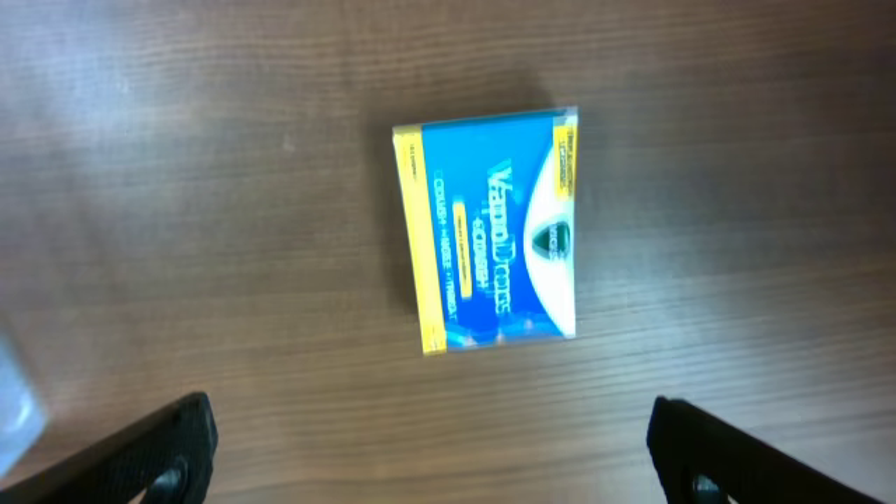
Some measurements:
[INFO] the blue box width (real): 3.0 inches
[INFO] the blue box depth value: 7.7 inches
